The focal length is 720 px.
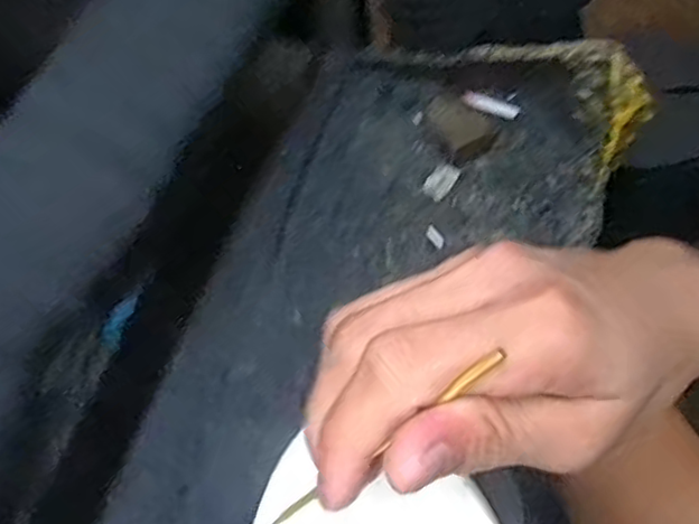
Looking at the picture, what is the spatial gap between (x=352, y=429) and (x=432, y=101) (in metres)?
0.531

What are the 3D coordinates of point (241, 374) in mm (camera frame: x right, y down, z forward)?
(-80, 83, 573)

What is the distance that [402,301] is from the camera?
0.696ft

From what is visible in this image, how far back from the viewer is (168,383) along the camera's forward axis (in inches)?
22.30

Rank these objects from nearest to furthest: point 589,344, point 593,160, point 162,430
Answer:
1. point 589,344
2. point 162,430
3. point 593,160

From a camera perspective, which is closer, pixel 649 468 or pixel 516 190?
pixel 649 468

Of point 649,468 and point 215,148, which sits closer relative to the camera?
point 649,468

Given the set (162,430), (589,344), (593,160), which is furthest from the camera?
(593,160)

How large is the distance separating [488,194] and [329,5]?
0.754 feet

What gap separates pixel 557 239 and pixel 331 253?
0.639 ft

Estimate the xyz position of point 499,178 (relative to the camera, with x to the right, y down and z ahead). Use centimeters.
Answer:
(13.5, -7.6, 63.0)

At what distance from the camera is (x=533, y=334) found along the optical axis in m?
0.188

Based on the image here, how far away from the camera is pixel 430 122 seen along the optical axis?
26.21 inches

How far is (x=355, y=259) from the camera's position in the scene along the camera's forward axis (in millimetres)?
616

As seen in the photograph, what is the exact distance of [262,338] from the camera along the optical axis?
0.588 meters

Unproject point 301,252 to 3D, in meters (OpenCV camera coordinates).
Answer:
(-0.039, -0.010, 0.625)

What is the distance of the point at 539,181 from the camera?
0.628 m

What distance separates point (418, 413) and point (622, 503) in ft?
1.494

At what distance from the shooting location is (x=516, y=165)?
0.635 m

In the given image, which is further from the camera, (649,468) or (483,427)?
(649,468)

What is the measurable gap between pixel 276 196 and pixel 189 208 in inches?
2.95

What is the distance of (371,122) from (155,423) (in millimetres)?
317

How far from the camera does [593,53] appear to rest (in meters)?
0.587
